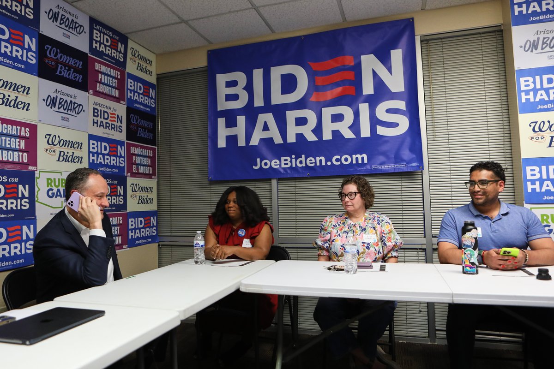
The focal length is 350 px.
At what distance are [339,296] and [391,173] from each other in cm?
190

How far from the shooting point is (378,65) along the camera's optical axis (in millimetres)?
3146

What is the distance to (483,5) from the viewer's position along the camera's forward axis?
296cm

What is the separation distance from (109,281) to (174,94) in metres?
2.46

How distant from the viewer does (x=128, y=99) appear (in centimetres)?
350

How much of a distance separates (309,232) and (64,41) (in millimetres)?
2650

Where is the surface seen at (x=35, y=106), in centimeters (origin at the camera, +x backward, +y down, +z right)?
(-255, -57, -177)

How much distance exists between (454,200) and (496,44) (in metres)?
1.39

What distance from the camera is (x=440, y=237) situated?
7.51 ft

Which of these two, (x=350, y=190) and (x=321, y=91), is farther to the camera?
(x=321, y=91)

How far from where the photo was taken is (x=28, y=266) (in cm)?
248

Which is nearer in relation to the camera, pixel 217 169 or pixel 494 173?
pixel 494 173

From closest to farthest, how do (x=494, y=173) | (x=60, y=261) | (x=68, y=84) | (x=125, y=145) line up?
(x=60, y=261)
(x=494, y=173)
(x=68, y=84)
(x=125, y=145)

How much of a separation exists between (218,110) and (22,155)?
68.9 inches

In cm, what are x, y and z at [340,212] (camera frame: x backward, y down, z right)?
(-326, 26, 59)

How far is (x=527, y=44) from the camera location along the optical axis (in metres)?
2.68

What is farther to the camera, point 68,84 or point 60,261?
point 68,84

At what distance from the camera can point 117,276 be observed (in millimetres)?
2068

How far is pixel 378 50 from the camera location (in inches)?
124

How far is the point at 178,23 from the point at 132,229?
2030mm

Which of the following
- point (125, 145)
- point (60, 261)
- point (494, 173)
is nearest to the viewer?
point (60, 261)

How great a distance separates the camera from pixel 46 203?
2.59 meters

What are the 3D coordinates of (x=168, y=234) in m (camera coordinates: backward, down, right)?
(-3.84, 0.55, -1.19)
